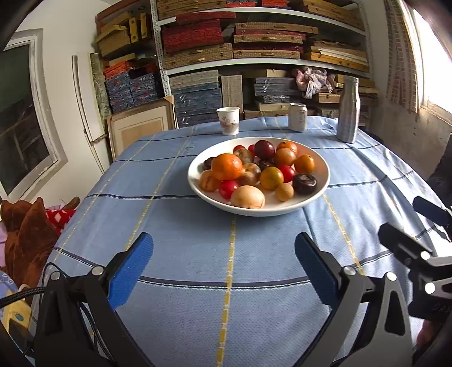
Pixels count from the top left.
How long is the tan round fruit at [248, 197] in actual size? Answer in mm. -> 46 mm
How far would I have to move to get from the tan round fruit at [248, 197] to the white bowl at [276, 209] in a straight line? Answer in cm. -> 3.9 cm
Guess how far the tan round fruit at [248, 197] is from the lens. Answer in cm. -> 22.1 cm
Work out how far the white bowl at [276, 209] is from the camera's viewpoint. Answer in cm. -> 20.3 cm
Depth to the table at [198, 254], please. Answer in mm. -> 208 mm
